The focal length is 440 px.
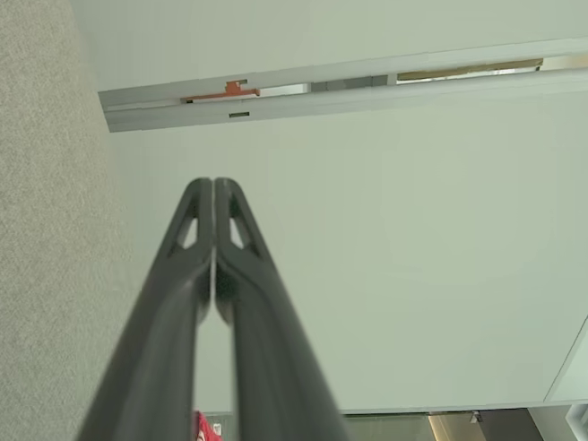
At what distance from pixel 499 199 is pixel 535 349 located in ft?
1.464

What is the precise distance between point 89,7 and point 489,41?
62.6cm

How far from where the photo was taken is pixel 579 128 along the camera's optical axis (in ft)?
2.740

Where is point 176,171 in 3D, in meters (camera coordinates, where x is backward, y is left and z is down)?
(-0.788, 0.216, -0.090)

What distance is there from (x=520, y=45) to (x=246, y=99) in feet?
1.423

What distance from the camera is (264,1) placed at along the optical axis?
2.092 feet

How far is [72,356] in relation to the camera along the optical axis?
0.958ft

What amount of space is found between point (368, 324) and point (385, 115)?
1.703 ft

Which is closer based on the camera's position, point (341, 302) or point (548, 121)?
point (548, 121)

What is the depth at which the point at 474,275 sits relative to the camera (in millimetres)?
1023

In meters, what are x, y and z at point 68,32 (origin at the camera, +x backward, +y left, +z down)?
(-0.313, 0.180, -0.152)

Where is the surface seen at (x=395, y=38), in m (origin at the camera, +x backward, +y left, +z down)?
(-0.700, -0.158, -0.285)

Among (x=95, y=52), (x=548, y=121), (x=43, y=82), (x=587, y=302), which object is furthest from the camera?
(x=587, y=302)

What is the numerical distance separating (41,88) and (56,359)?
0.596 feet

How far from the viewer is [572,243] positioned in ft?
3.221

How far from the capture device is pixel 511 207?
3.035ft

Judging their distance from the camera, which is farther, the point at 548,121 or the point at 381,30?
the point at 548,121

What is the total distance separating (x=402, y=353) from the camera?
1150mm

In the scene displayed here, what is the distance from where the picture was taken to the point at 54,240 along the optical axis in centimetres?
27.3

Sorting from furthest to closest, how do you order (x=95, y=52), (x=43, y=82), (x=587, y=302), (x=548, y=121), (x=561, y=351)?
1. (x=561, y=351)
2. (x=587, y=302)
3. (x=548, y=121)
4. (x=95, y=52)
5. (x=43, y=82)

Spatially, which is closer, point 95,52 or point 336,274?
point 95,52

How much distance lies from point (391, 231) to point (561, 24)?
0.438 m

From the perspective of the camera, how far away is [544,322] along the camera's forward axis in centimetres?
110.7
